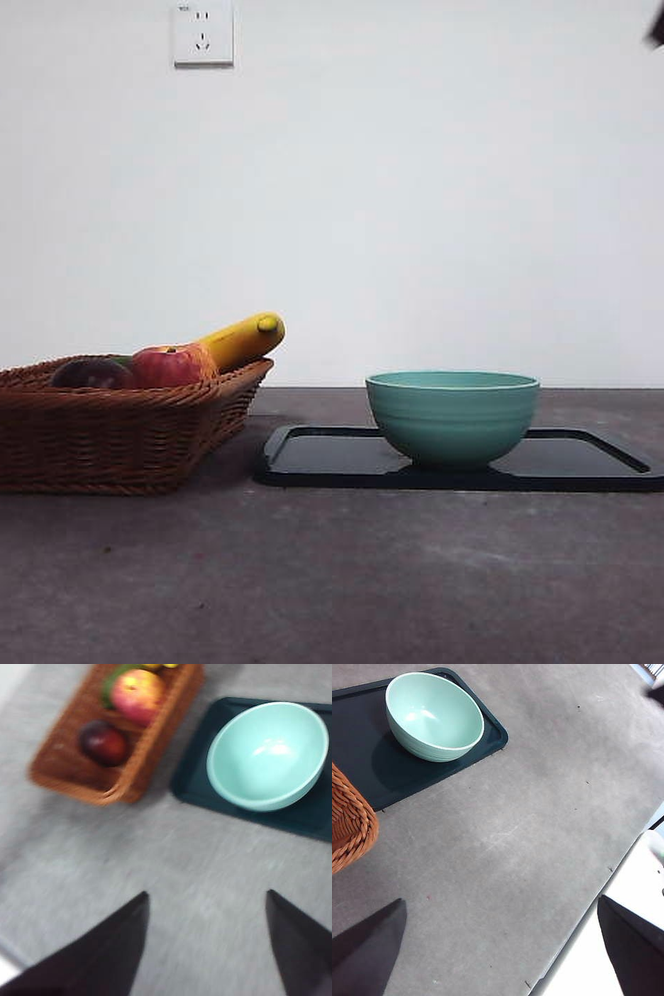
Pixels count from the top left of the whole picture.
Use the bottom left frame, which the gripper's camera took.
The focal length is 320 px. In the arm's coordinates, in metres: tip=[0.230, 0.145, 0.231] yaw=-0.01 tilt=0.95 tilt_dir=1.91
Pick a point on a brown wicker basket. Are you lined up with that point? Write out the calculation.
Brown wicker basket: at (73, 776)
Spot straight below the gripper: (304, 958)
Error right in the image ≈ -0.308 m
Error up in the image ≈ 0.270 m
Image right, in the arm's axes = (cos(yaw), sin(yaw)) = (cos(-0.01), sin(-0.01)) = (1.000, -0.010)
Image up, in the arm's axes = (-sin(yaw), cos(yaw)) = (0.010, 1.000)
Move = error right × image right + error up × image up = -0.308 × (1.000, -0.010) + 0.270 × (0.010, 1.000) = (-0.305, 0.273) m
Target = tip + move = (0.230, 0.145) + (-0.305, 0.273) = (-0.075, 0.418) m
Length of the move = √((-0.305)² + 0.273²) = 0.409 m
Lined up (within 0.02 m)? 0.409 ≥ 0.02, so no
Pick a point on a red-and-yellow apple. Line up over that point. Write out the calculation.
Red-and-yellow apple: at (137, 694)
Spot straight below the gripper: (304, 958)
Error right in the image ≈ -0.156 m
Error up in the image ≈ 0.320 m
Image right, in the arm's axes = (cos(yaw), sin(yaw)) = (cos(-0.01), sin(-0.01)) = (1.000, -0.010)
Image up, in the arm's axes = (-sin(yaw), cos(yaw)) = (0.010, 1.000)
Move = error right × image right + error up × image up = -0.156 × (1.000, -0.010) + 0.320 × (0.010, 1.000) = (-0.153, 0.322) m
Target = tip + move = (0.230, 0.145) + (-0.153, 0.322) = (0.077, 0.467) m
Length of the move = √((-0.153)² + 0.322²) = 0.357 m
Lined up to begin with (within 0.02 m)? 0.357 ≥ 0.02, so no
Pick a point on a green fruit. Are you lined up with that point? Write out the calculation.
Green fruit: at (114, 677)
Spot straight below the gripper: (304, 958)
Error right in the image ≈ -0.200 m
Error up in the image ≈ 0.375 m
Image right, in the arm's axes = (cos(yaw), sin(yaw)) = (cos(-0.01), sin(-0.01)) = (1.000, -0.010)
Image up, in the arm's axes = (-sin(yaw), cos(yaw)) = (0.010, 1.000)
Move = error right × image right + error up × image up = -0.200 × (1.000, -0.010) + 0.375 × (0.010, 1.000) = (-0.196, 0.377) m
Target = tip + move = (0.230, 0.145) + (-0.196, 0.377) = (0.034, 0.522) m
Length of the move = √((-0.196)² + 0.377²) = 0.425 m
Lined up (within 0.02 m)? 0.425 ≥ 0.02, so no
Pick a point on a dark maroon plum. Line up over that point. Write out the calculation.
Dark maroon plum: at (104, 743)
Spot straight below the gripper: (304, 958)
Error right in the image ≈ -0.212 m
Error up in the image ≈ 0.267 m
Image right, in the arm's axes = (cos(yaw), sin(yaw)) = (cos(-0.01), sin(-0.01)) = (1.000, -0.010)
Image up, in the arm's axes = (-sin(yaw), cos(yaw)) = (0.010, 1.000)
Move = error right × image right + error up × image up = -0.212 × (1.000, -0.010) + 0.267 × (0.010, 1.000) = (-0.209, 0.269) m
Target = tip + move = (0.230, 0.145) + (-0.209, 0.269) = (0.021, 0.414) m
Length of the move = √((-0.209)² + 0.269²) = 0.341 m
Lined up to begin with (within 0.02 m)? 0.341 ≥ 0.02, so no
